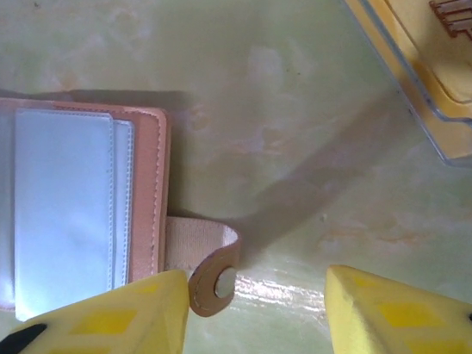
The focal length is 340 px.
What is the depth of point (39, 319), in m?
0.067
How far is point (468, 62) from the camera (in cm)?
7.8
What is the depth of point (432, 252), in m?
0.105
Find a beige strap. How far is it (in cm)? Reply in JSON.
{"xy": [201, 246], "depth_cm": 12.9}
